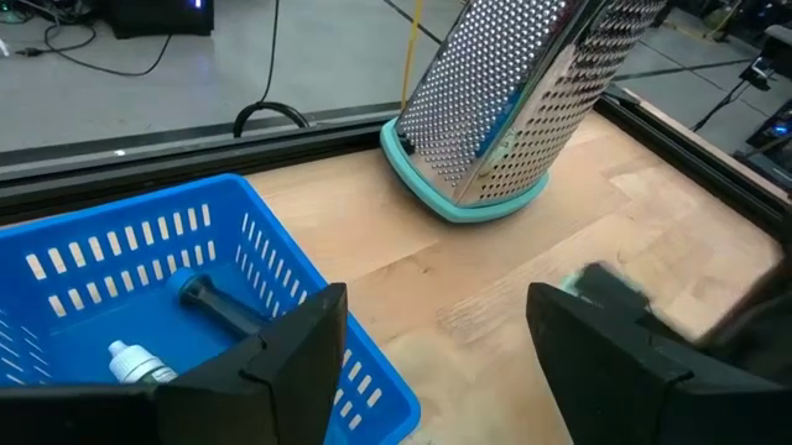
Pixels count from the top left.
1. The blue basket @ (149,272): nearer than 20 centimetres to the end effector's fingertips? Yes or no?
yes
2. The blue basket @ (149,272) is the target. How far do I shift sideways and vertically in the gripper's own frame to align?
It's 14.0 centimetres left and 3.7 centimetres down.
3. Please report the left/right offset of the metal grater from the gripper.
From here, 6.3 centimetres right.
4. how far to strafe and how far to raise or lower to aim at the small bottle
Shift it 12.4 centimetres left and 5.8 centimetres down.
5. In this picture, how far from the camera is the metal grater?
24.3 centimetres or so.
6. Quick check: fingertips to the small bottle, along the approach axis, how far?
About 4.4 centimetres along the axis.
